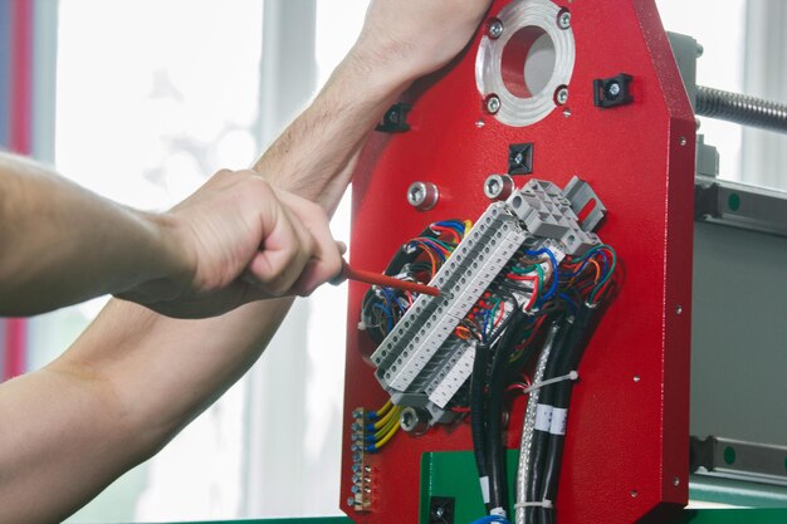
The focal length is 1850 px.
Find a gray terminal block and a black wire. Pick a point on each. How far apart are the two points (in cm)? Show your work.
Gray terminal block: pixel (462, 285), depth ~ 123.0 cm
Black wire: pixel (497, 411), depth ~ 122.4 cm
Gap across the image ~ 8.6 cm
Depth gap = 123.0 - 122.4 = 0.6 cm
Distance = sqrt(gap across the image**2 + depth gap**2) = sqrt(8.6**2 + 0.6**2) = 8.6 cm
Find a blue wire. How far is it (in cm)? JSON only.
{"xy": [553, 273], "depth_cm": 118.3}
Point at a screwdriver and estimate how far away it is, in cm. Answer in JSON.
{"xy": [382, 280], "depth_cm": 112.0}
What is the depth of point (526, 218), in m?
1.196
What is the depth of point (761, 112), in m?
1.423
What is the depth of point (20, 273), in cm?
89.4
